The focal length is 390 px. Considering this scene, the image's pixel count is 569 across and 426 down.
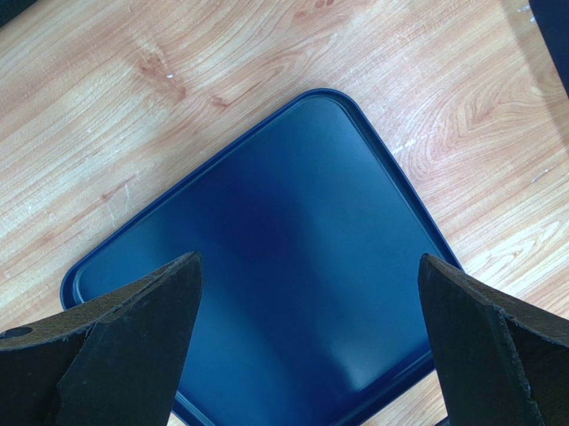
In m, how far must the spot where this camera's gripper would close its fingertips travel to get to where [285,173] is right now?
0.075

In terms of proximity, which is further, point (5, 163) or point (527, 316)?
point (5, 163)

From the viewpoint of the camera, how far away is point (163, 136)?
0.200 meters

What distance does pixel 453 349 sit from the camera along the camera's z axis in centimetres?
10.9

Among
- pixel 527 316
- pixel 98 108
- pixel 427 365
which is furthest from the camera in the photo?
pixel 427 365

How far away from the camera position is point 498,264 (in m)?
0.238

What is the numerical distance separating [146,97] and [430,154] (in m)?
0.155

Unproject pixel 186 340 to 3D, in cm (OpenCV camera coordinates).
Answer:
(-3.3, 4.3, 13.3)

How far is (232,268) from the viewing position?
220 millimetres

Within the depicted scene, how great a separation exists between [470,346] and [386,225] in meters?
0.130

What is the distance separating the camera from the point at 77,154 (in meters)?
0.198

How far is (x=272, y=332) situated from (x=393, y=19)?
7.42 inches

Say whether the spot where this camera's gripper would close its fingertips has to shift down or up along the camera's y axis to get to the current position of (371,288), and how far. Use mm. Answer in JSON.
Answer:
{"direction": "down", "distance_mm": 26}

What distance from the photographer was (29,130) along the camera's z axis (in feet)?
0.635

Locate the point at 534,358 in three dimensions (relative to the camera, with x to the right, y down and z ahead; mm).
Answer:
(47, 28, 69)

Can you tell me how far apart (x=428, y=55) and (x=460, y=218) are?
0.316 feet

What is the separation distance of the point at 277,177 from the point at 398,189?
7.0 centimetres

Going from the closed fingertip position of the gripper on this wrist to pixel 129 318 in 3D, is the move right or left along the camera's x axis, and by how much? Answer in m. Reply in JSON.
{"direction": "left", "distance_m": 0.046}

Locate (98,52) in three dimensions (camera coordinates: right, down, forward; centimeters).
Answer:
(-8.8, -7.6, 18.9)

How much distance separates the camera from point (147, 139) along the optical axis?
0.656 feet

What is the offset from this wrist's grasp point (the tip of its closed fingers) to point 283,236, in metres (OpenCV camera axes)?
(-0.010, -0.007, 0.070)

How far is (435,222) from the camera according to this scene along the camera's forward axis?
0.227 metres

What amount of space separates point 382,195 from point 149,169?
0.417ft

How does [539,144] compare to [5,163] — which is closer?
[5,163]

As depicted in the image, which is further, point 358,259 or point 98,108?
point 358,259

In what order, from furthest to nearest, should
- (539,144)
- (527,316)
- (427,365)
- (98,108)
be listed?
(427,365), (539,144), (98,108), (527,316)

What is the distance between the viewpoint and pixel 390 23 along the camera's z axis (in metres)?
0.199
